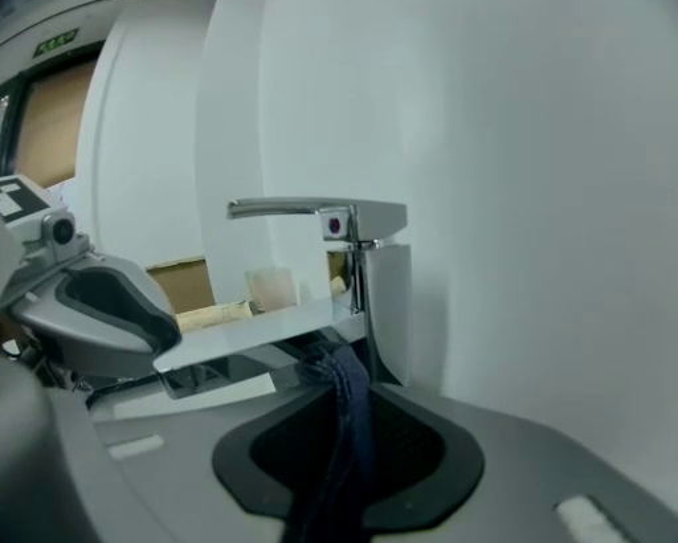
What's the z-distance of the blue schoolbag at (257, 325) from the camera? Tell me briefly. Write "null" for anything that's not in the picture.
null
